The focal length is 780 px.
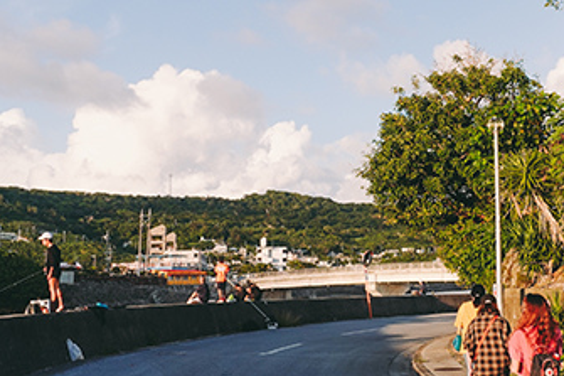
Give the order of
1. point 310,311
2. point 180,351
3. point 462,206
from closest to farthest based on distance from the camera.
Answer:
point 180,351 → point 462,206 → point 310,311

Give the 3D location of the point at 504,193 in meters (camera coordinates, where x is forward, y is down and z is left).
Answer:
(18.78, 0.12, -5.47)

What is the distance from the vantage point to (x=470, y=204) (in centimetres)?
2415

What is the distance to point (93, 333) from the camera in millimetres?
18066

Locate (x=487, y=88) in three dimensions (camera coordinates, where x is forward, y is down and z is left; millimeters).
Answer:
(24044, -3105, -6433)

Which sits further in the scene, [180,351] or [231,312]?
[231,312]

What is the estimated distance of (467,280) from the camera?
71.6ft

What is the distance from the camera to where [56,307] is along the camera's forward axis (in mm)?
17223

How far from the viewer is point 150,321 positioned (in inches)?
847

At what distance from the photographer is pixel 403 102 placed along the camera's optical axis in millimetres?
24999

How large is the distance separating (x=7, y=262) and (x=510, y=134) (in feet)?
156

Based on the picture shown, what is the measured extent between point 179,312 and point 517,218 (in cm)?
1041

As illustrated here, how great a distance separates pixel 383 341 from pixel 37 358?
11.7 m

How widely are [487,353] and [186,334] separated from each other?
15874mm

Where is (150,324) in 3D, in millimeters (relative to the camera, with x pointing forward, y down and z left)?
(21435, 3688, 3492)

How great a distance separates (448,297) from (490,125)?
32173 millimetres

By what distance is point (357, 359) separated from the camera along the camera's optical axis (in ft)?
59.0

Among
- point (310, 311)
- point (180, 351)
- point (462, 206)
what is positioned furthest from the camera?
point (310, 311)

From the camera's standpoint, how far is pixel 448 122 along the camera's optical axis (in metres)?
24.2

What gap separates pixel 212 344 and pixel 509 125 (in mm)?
9747

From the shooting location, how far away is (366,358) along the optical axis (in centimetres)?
1849

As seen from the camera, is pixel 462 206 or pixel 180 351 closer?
pixel 180 351
